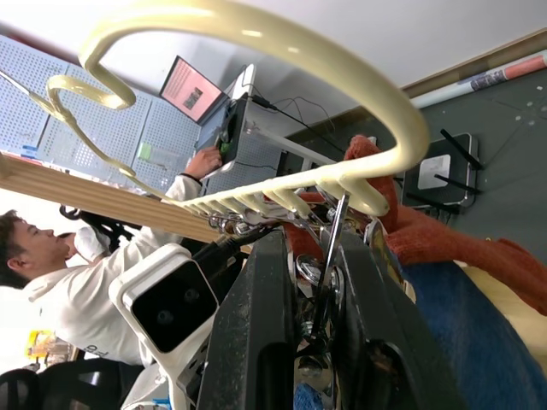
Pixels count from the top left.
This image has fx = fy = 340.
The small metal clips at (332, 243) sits 8.0 centimeters from the camera.
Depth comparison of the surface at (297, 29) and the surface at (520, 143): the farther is the surface at (520, 143).
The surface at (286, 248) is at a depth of 8.1 centimeters.
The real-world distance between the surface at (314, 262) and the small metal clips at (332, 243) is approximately 1.2 centimeters.
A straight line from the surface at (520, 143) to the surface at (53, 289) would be 137.2 centimeters long.
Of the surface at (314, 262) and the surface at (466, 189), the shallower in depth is the surface at (314, 262).
